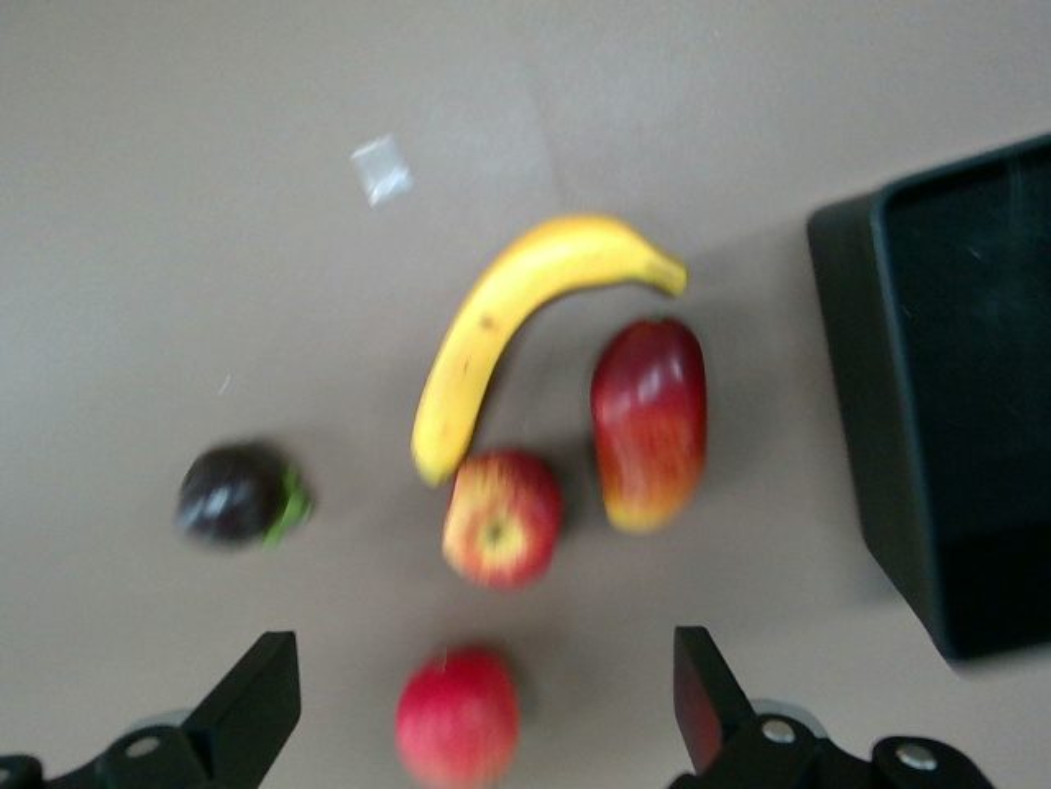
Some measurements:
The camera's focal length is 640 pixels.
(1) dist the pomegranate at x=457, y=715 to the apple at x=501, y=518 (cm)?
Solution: ~13.2 cm.
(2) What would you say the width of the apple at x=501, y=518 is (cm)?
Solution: ~6.2 cm.
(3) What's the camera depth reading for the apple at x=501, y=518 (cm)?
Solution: ~34.6 cm.
